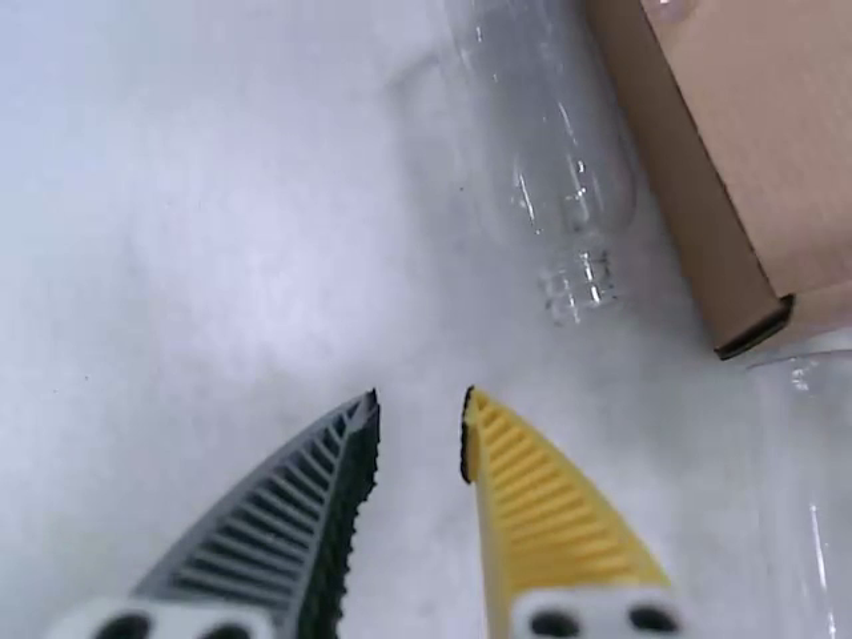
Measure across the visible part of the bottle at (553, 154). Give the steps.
Real size ≈ 4.9 cm
Edges: (473, 171), (623, 141)
Size in the image = √((623 − 473)² + (171 − 141)²) = 153 px
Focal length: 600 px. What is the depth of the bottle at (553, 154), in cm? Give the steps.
Distance from the camera = focal length × real size / size in the image = 600 × 4.9 / 153 = 19.2 cm
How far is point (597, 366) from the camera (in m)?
0.178
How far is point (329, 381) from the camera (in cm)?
19.3
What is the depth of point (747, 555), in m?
0.156
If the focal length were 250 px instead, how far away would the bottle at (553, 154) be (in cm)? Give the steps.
Distance from the camera = focal length × real size / size in the image = 250 × 4.9 / 153 = 8.0 cm
